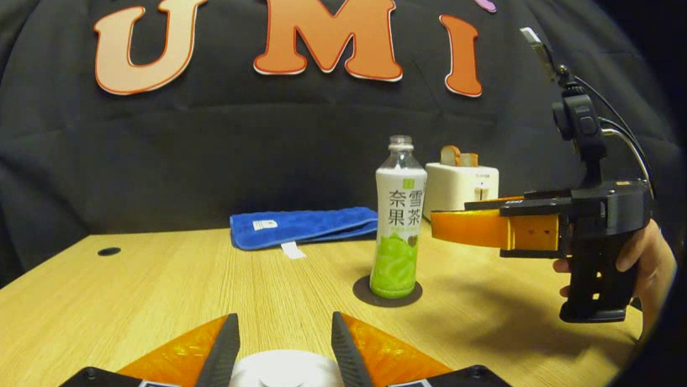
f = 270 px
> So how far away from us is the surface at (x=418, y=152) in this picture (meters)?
0.625 m
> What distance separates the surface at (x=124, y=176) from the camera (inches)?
18.3 in
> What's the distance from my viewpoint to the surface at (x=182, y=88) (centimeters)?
46.5 cm
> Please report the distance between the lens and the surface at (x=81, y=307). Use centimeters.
18.9 cm
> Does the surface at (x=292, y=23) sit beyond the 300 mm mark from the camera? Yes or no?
Yes
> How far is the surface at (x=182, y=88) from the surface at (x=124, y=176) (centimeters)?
26.8 cm
